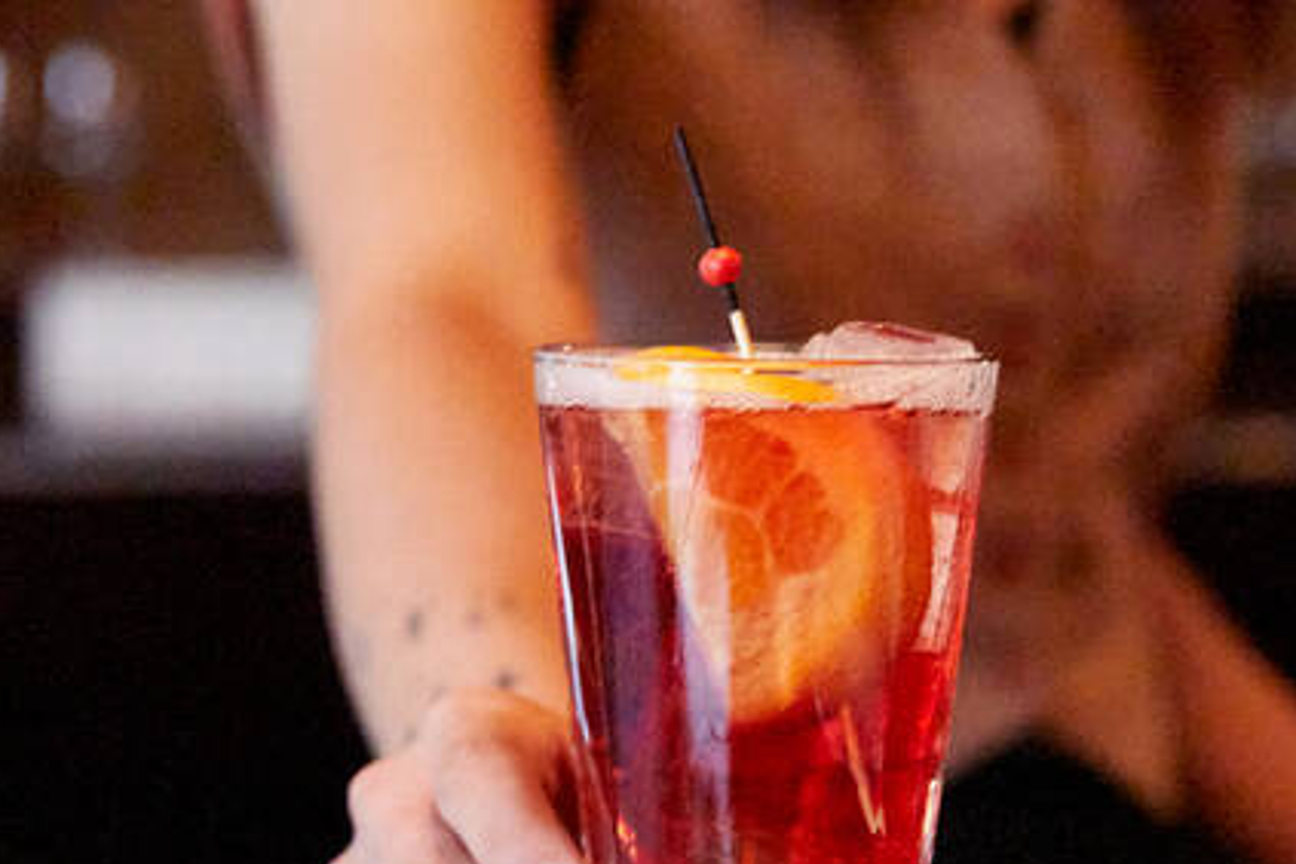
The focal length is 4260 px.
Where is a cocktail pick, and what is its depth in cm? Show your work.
Pixel: (718, 252)
Endpoints: (678, 127), (749, 356)
Apparent span = √((749 − 678)² + (356 − 127)²) = 240 px
Real span ≈ 4.4 cm
Distance from the camera = focal length × real span / apparent span = 4260 × 4.4 / 240 = 78.1 cm
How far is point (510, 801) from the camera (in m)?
0.785
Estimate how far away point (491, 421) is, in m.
1.023
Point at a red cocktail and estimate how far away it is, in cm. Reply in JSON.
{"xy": [764, 718], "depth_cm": 74.7}
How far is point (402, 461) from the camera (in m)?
1.009
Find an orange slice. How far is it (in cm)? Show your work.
Pixel: (785, 543)
Endpoints: (706, 409), (868, 681)
Apparent span = √((868 − 706)² + (681 − 409)²) = 317 px
Real span ≈ 5.5 cm
Distance from the camera = focal length × real span / apparent span = 4260 × 5.5 / 317 = 73.9 cm
